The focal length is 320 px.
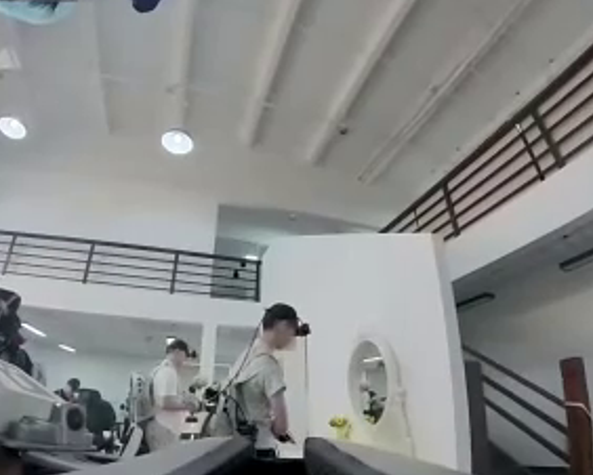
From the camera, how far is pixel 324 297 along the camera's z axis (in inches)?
120.46

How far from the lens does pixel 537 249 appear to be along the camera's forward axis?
2.803 meters

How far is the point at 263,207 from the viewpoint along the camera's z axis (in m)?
6.857

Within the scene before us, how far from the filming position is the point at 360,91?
5921mm

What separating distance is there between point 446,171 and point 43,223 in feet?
29.150

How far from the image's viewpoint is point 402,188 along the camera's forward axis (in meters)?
8.278

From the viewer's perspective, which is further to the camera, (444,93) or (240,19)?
(444,93)

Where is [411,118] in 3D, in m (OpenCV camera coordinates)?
(2.333, -2.471, 6.329)

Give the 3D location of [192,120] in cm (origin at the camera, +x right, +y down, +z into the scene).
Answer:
(-213.7, -248.7, 642.1)

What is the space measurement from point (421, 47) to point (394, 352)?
5.342 meters

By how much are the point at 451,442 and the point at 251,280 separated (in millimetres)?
5396

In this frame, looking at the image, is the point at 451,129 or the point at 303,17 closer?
the point at 303,17

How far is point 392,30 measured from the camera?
4.689m

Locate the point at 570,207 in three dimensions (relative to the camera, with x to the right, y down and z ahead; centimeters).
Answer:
(231.3, -33.9, 226.5)

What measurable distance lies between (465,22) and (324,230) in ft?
16.864

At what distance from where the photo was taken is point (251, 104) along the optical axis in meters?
6.117

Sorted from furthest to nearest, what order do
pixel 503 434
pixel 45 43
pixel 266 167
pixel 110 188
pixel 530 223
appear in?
pixel 266 167 → pixel 110 188 → pixel 45 43 → pixel 503 434 → pixel 530 223

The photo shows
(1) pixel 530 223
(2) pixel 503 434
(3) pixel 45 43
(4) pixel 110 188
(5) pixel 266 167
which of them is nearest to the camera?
(1) pixel 530 223

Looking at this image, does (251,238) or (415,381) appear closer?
(415,381)

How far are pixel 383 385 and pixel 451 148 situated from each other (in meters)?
6.577

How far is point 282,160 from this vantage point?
295.85 inches

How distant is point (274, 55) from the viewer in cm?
521.5

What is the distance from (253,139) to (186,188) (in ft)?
6.039
